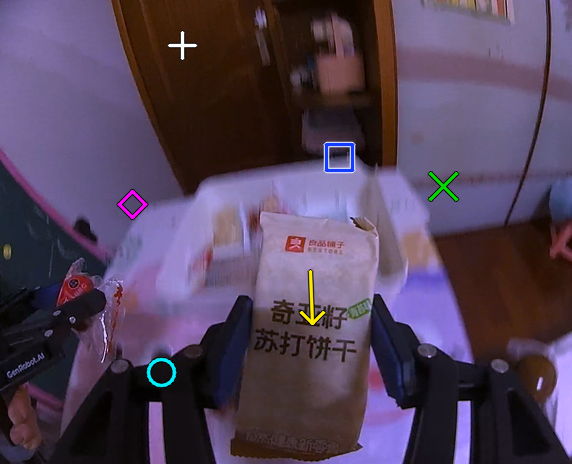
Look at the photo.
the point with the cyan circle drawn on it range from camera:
7.1 centimetres
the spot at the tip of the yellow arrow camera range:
10.5 centimetres
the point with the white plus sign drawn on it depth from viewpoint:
109.6 centimetres
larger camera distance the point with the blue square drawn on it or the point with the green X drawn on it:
The point with the blue square drawn on it
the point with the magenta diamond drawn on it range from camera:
125.1 centimetres
